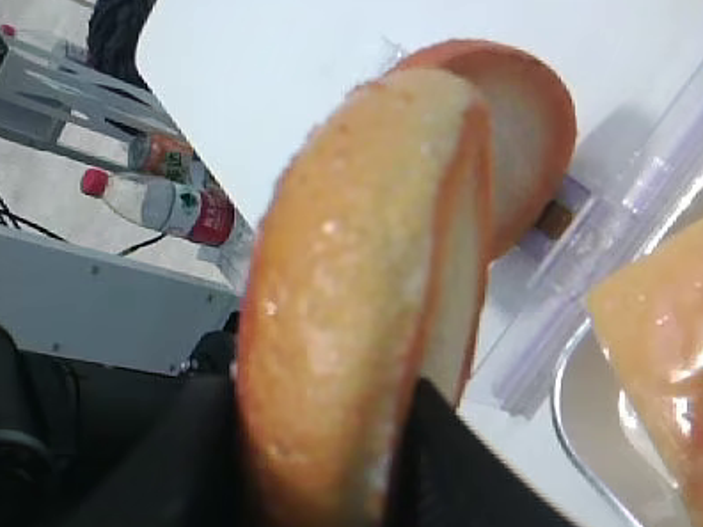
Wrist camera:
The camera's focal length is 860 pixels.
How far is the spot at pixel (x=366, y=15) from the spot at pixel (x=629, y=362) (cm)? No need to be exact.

28

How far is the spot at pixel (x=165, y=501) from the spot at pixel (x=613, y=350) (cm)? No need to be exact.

18

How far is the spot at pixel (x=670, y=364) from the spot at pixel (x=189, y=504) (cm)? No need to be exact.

17

